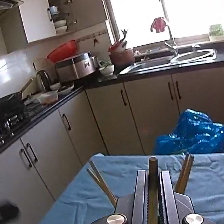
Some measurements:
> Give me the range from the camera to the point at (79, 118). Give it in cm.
169.7 centimeters
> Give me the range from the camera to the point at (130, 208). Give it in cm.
8.9 centimeters
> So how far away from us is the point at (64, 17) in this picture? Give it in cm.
212.5 centimeters
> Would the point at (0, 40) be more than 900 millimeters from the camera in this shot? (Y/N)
Y
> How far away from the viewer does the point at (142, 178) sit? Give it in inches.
4.3 inches
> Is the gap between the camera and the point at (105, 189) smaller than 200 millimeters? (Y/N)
N
